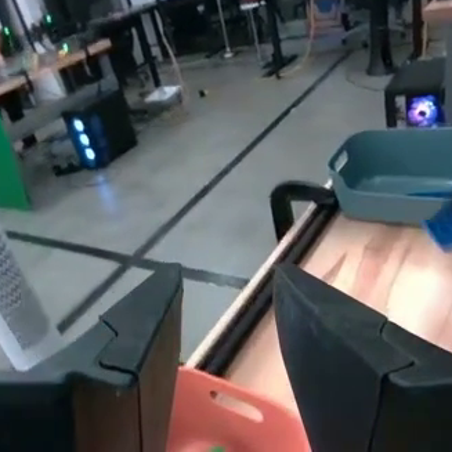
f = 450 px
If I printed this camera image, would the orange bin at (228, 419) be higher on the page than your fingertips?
No.
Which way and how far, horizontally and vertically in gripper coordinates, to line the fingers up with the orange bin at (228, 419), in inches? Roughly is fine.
Right 1 in, down 9 in.
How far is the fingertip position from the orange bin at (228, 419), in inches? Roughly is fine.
Roughly 11 in.
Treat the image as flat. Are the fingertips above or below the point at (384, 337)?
Above.
